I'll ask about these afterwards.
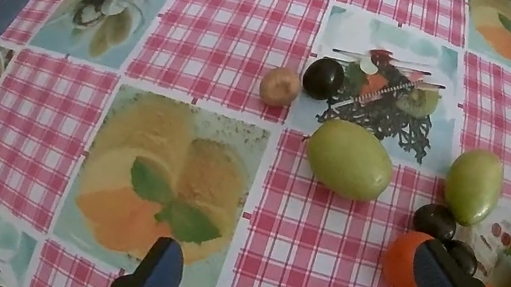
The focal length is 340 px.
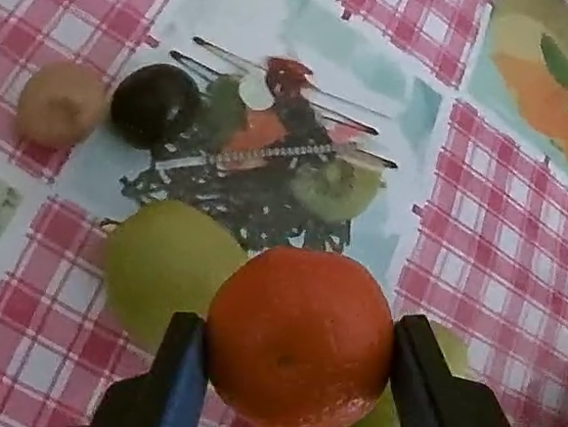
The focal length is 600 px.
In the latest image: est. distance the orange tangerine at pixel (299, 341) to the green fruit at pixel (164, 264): 5.5 cm.
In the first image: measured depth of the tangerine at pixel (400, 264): 16.7 cm.
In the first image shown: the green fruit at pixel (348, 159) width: 5.1 cm.
